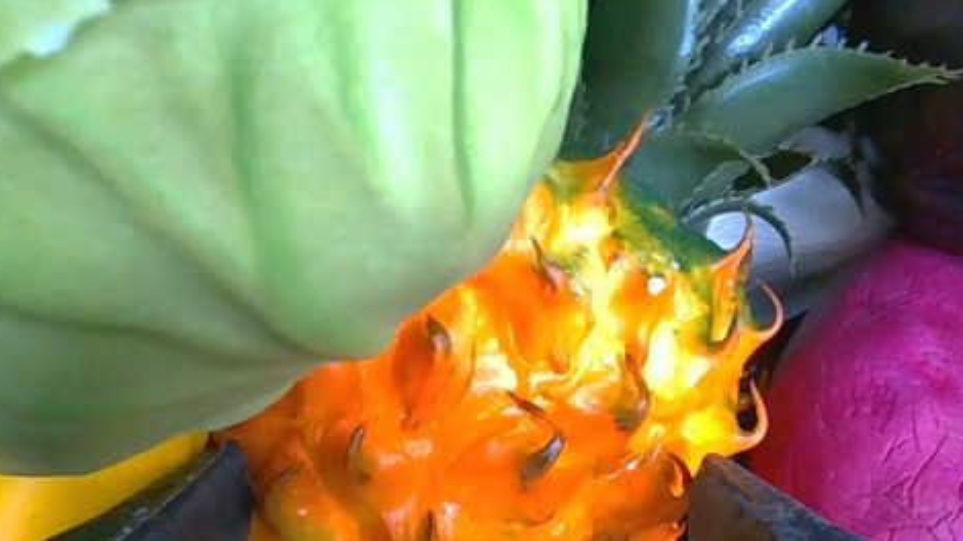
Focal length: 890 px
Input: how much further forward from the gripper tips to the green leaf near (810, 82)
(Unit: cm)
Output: 4.8
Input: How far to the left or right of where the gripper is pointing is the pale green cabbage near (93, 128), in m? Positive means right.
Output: -0.022
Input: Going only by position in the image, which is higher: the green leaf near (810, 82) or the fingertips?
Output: the green leaf near (810, 82)
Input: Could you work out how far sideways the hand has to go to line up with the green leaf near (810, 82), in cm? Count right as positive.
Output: +5.7
